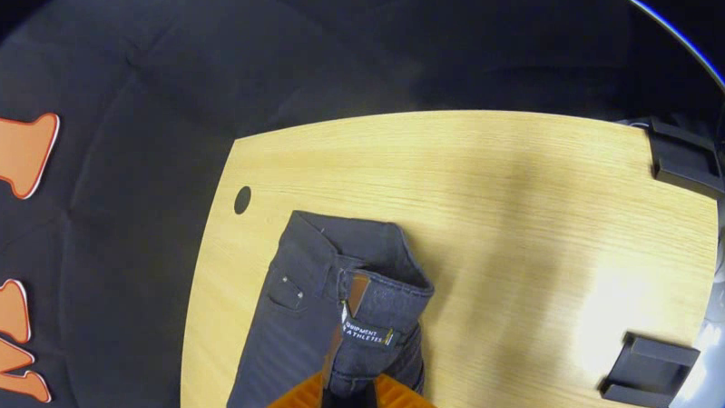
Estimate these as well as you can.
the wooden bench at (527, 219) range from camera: 21.9 cm
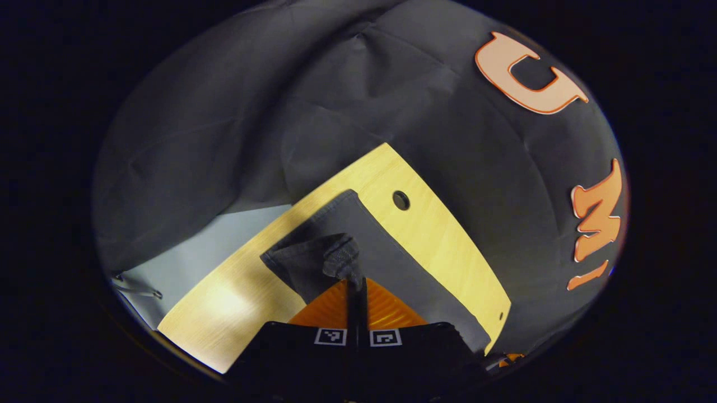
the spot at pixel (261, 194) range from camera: 87.2 cm
